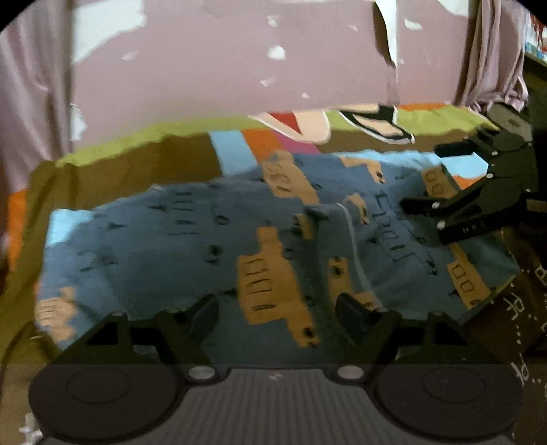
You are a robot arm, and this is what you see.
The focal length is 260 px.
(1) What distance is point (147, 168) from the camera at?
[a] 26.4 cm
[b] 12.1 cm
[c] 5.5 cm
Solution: a
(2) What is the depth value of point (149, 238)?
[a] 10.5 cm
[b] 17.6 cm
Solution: b
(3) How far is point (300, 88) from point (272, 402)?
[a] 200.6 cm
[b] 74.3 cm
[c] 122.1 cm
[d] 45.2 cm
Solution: d
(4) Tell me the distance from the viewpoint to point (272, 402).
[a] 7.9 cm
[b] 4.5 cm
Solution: b
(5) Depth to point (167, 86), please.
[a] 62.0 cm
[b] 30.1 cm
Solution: b
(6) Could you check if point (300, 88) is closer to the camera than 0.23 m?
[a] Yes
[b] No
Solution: b
